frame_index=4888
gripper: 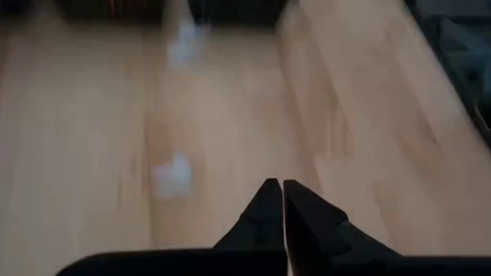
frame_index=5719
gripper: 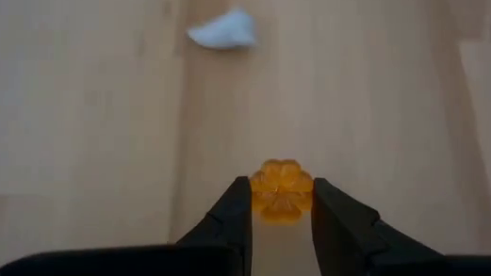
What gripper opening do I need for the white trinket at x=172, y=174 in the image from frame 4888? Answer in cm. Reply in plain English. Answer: Looks like 3.1 cm.
